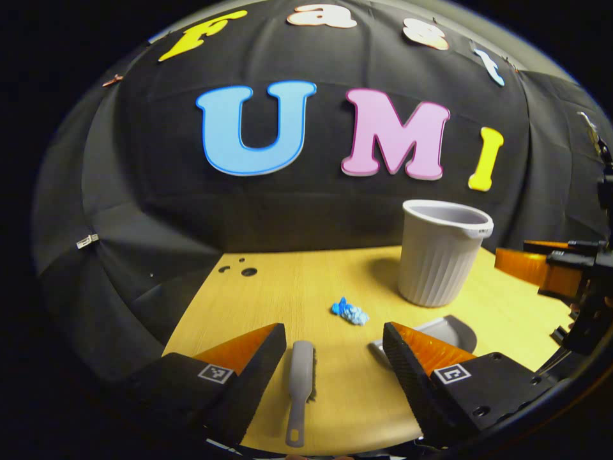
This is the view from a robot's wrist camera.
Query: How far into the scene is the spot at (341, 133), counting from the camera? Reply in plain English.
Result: In this image, the depth of the spot at (341, 133) is roughly 52.6 cm.
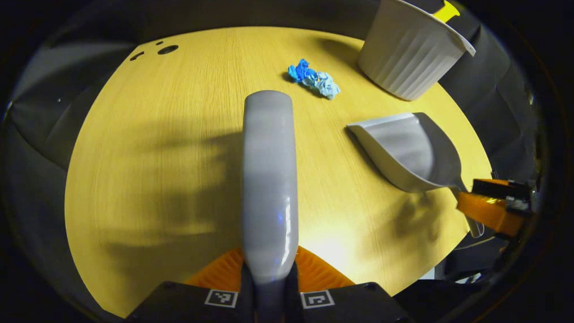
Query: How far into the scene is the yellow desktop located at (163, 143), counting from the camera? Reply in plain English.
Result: In this image, the depth of the yellow desktop located at (163, 143) is roughly 18.1 cm.
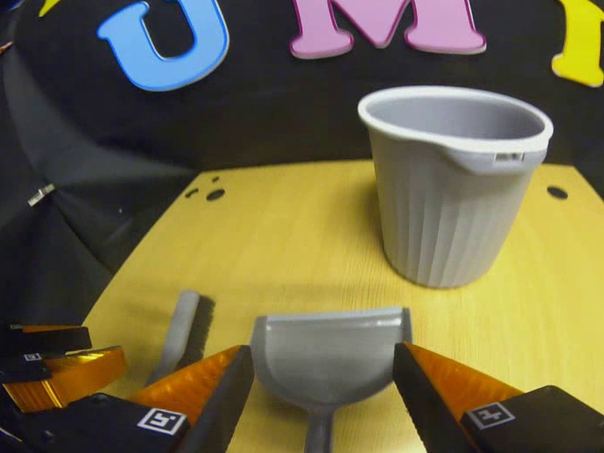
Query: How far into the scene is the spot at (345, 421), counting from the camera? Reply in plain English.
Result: In this image, the depth of the spot at (345, 421) is roughly 23.9 cm.
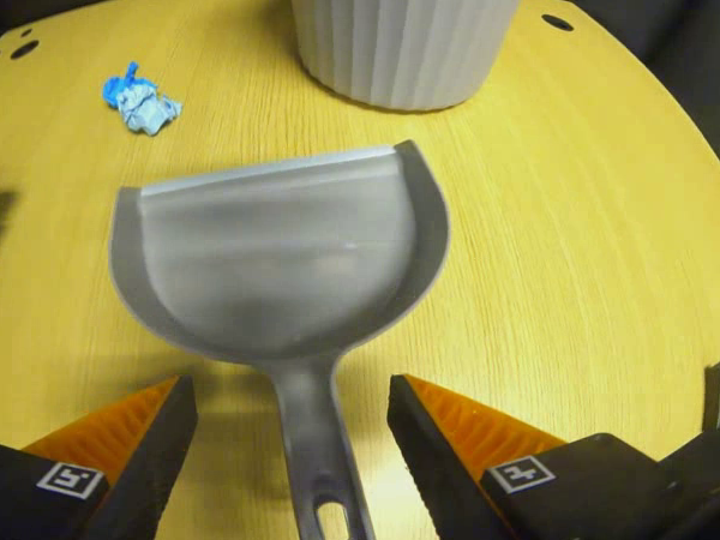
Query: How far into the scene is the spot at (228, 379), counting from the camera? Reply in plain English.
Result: In this image, the depth of the spot at (228, 379) is roughly 19.1 cm.
